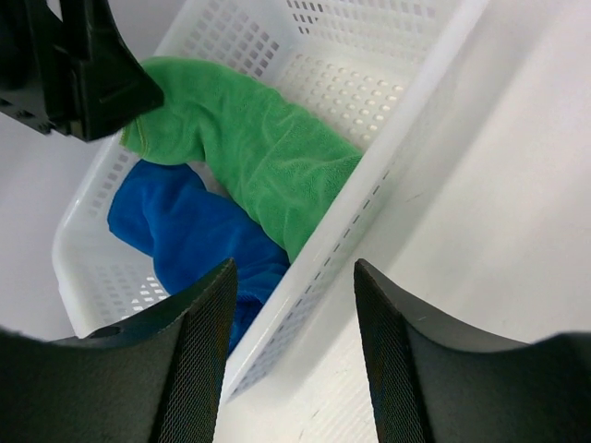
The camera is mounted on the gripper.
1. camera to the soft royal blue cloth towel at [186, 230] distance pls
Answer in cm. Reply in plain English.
Along the camera's viewing axis, the soft royal blue cloth towel at [186, 230] is 31.8 centimeters out.
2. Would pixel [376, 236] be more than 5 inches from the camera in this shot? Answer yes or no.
Yes
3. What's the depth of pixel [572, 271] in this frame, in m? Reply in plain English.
Pixel [572, 271] is at a depth of 0.202 meters.
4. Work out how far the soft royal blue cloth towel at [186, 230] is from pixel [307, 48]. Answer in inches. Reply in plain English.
As the crow flies, the soft royal blue cloth towel at [186, 230] to pixel [307, 48] is 8.6 inches.
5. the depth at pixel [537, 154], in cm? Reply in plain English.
In this image, the depth of pixel [537, 154] is roughly 22.7 centimeters.
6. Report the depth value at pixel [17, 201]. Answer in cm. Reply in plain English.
Pixel [17, 201] is at a depth of 35.0 centimeters.
